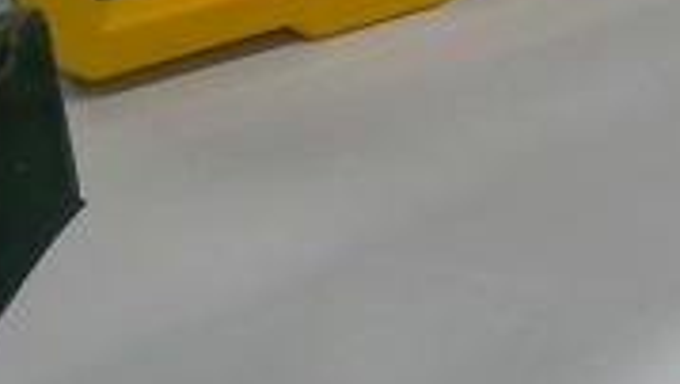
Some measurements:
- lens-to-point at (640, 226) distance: 200 mm
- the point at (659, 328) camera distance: 178 mm
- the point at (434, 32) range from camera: 265 mm
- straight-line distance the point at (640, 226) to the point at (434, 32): 99 mm
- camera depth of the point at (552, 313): 182 mm
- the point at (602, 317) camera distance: 181 mm
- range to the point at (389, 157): 221 mm
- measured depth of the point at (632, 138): 224 mm
